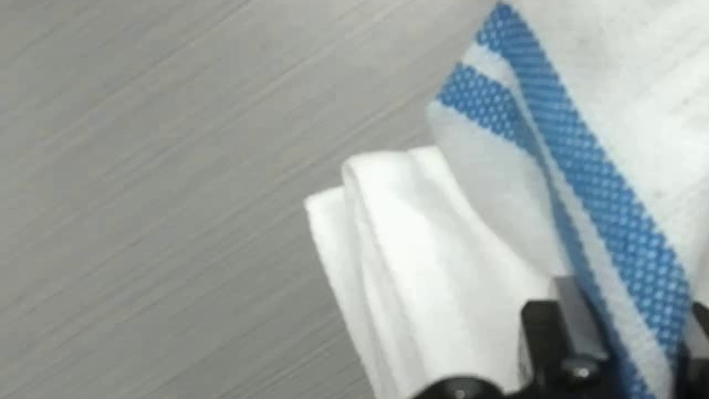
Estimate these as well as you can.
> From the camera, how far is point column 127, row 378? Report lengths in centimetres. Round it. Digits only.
35
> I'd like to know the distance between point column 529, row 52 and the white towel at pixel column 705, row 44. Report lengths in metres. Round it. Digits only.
0.03
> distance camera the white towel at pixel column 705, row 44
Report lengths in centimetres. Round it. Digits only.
15
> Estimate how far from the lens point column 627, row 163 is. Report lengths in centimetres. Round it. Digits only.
15
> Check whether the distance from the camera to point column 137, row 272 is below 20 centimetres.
Nope.
